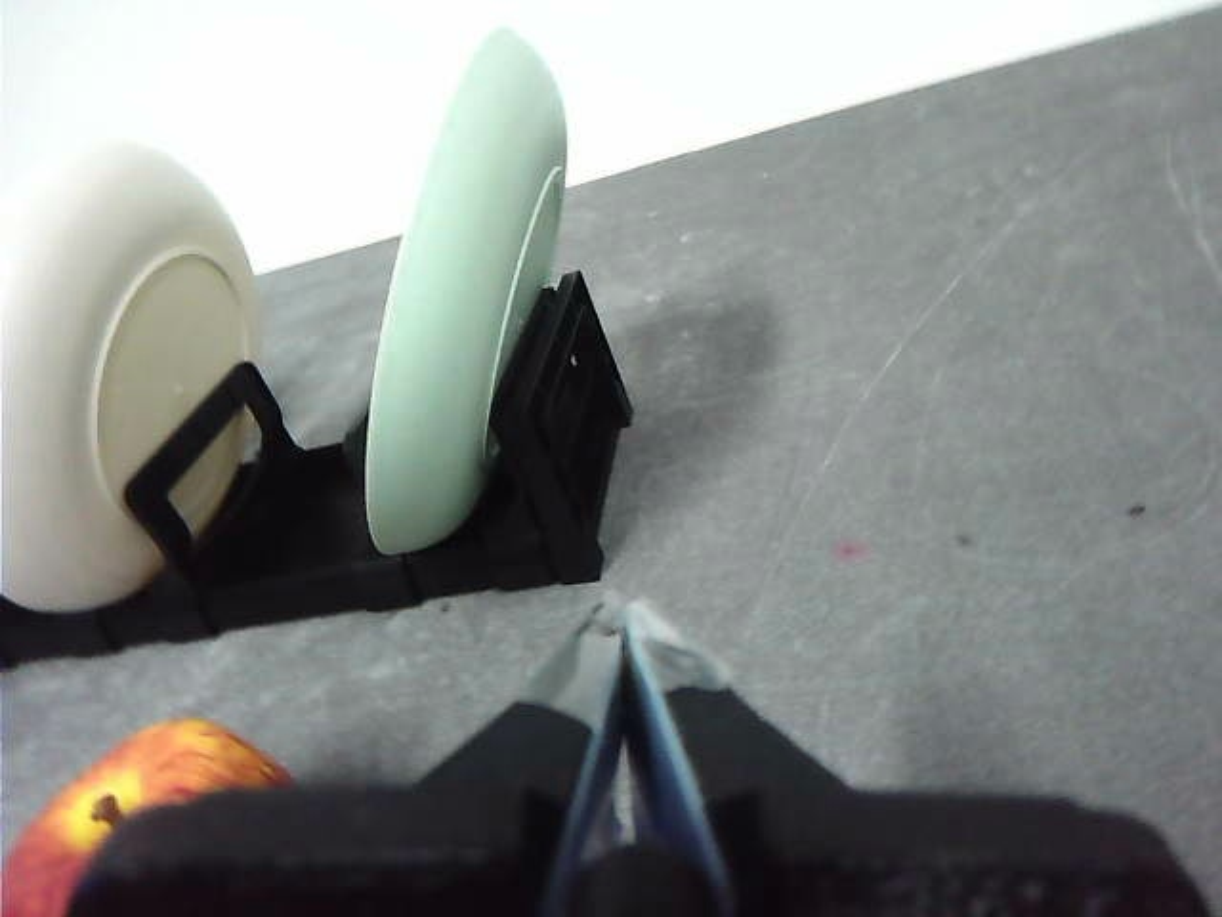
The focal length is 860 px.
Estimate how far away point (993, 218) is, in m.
0.46
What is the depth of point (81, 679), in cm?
38.0
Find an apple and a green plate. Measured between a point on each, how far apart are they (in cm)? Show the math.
Apple: at (180, 759), depth ≈ 22.3 cm
Green plate: at (472, 266), depth ≈ 25.0 cm
Difference in the image plane ≈ 15.1 cm
Depth difference = 25.0 − 22.3 = 2.7 cm
Distance = √(difference in the image plane² + depth difference²) = √(15.1² + 2.7²) = 15.3 cm
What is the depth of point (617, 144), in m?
0.72
